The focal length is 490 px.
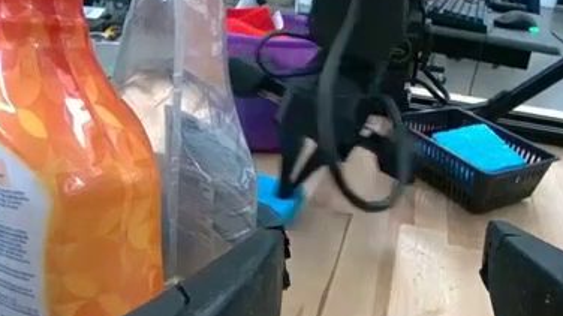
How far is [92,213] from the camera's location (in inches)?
8.07

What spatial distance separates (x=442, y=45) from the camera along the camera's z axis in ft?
3.49

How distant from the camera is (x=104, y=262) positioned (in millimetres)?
213

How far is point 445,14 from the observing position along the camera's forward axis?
106.1 centimetres

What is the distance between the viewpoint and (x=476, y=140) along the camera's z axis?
51.0cm

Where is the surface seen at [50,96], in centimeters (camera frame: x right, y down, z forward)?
(-9.3, -2.5, 21.0)

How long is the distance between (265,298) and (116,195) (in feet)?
0.45

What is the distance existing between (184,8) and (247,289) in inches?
7.55

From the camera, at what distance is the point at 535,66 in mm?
1035

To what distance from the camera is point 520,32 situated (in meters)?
1.11

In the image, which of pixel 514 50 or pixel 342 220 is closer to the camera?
pixel 342 220

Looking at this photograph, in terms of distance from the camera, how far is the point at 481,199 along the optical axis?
450mm

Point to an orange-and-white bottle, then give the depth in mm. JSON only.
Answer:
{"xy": [41, 140], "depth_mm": 203}

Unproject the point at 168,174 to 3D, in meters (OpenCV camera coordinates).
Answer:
(-0.054, 0.008, 0.244)

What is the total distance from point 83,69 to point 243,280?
0.573 ft

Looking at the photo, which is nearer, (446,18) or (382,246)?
(382,246)

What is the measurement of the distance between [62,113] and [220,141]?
0.07m

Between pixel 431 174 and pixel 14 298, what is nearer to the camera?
pixel 14 298
